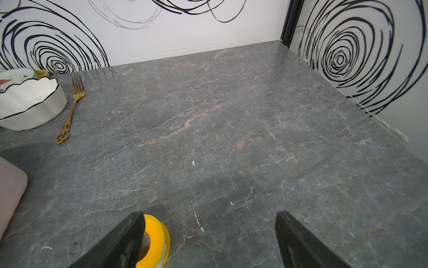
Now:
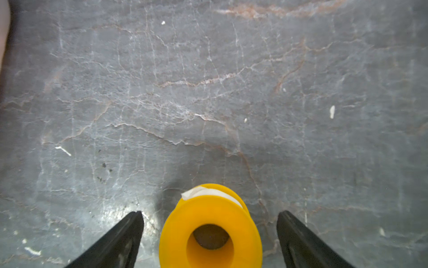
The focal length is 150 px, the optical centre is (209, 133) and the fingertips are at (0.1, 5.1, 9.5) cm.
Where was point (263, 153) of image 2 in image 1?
[167, 193]
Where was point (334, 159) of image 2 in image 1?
[200, 181]
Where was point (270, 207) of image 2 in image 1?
[176, 218]
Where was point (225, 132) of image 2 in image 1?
[147, 192]
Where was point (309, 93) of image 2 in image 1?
[182, 160]
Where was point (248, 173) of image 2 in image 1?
[162, 206]
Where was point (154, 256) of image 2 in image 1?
out of view
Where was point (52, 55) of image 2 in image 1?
[49, 195]
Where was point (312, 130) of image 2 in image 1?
[187, 173]
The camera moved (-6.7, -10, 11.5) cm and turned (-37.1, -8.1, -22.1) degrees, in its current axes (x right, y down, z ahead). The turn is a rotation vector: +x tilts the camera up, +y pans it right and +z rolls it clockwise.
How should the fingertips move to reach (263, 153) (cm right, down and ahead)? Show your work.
Same point in image 1: (167, 193)
Lens distortion: small
Corrected for the turn = (167, 193) rotated by (37.1, 8.1, 22.1) degrees = (190, 78)
Parallax in y = 78 - 153 = -75 px
Pixels from centre = 78 - 133 = -55 px
Depth = (focal length · move down - pixels from centre · move ahead) / parallax = (150 · (-10) - (-55) · 11.5) / (-75) = (-1500 - (-632.5)) / (-75) = -867.5 / (-75) = 11.6 cm
Right of the camera = (x - centre x) · depth / focal length = (263 - 209) · 11.6 / 150 = 4.2 cm
Down from the camera = (y - centre y) · depth / focal length = (153 - 133) · 11.6 / 150 = 1.5 cm
From the fingertips = (right, down, depth) - fingertips = (4.2, 1.5, 11.6) - (0.1, 5.1, 9.5) = (4.1, -3.6, 2.1) cm
Between the fingers? no
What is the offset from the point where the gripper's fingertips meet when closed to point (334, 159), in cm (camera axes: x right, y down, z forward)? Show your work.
Same point in image 1: (200, 181)
Lens distortion: small
Corrected for the turn = (200, 181) rotated by (37.1, 8.1, 22.1) degrees = (223, 80)
Parallax in x = 223 - 334 = -111 px
Pixels from centre = 223 - 209 = 14 px
Depth = (focal length · move right - pixels from centre · move ahead) / parallax = (150 · (-6.7) - 14 · 11.5) / (-111) = (-1005 - 161) / (-111) = -1166 / (-111) = 10.5 cm
Right of the camera = (x - centre x) · depth / focal length = (334 - 209) · 10.5 / 150 = 8.8 cm
Down from the camera = (y - centre y) · depth / focal length = (159 - 133) · 10.5 / 150 = 1.8 cm
From the fingertips = (right, down, depth) - fingertips = (8.8, 1.8, 10.5) - (0.1, 5.1, 9.5) = (8.7, -3.3, 1.0) cm
Between the fingers? no
